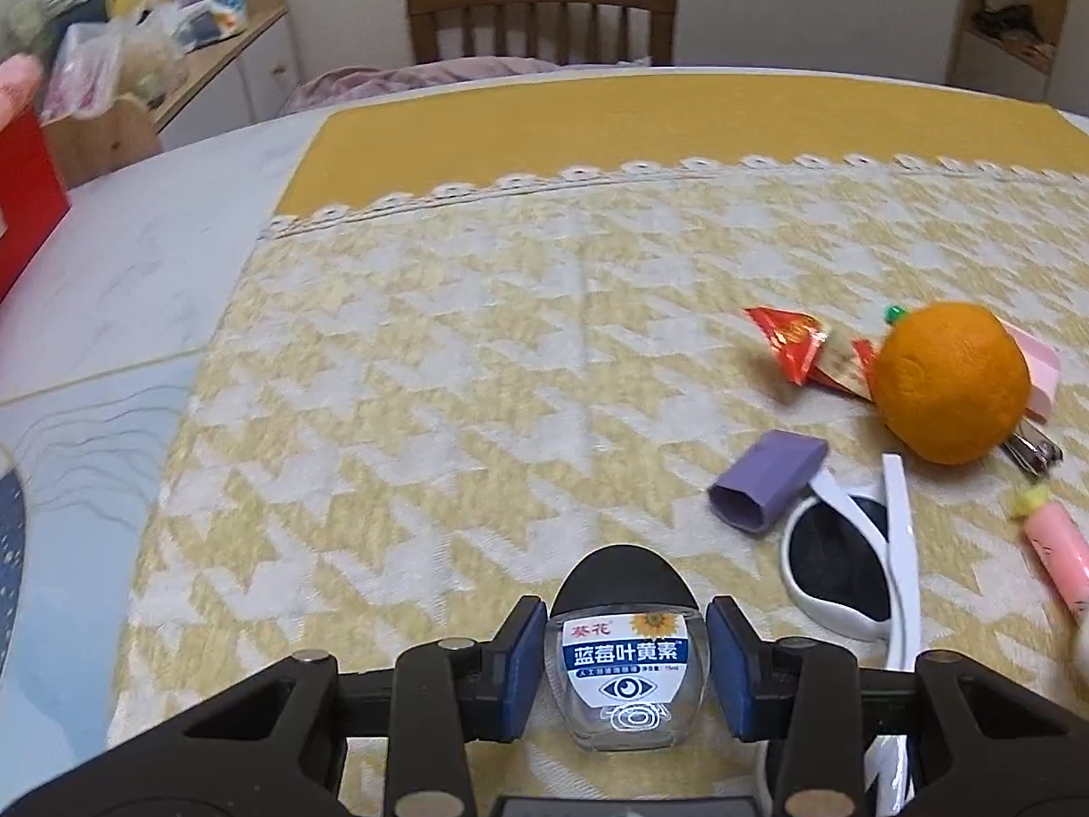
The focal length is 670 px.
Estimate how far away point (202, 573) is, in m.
0.183
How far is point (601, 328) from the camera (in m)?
0.258
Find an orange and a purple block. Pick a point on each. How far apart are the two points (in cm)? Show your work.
Orange: at (950, 384), depth ≈ 18.3 cm
Purple block: at (772, 473), depth ≈ 19.2 cm
Difference in the image plane ≈ 6.0 cm
Depth difference = 19.2 − 18.3 = 0.9 cm
Distance = √(difference in the image plane² + depth difference²) = √(6.0² + 0.9²) = 6.1 cm
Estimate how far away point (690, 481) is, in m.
0.210
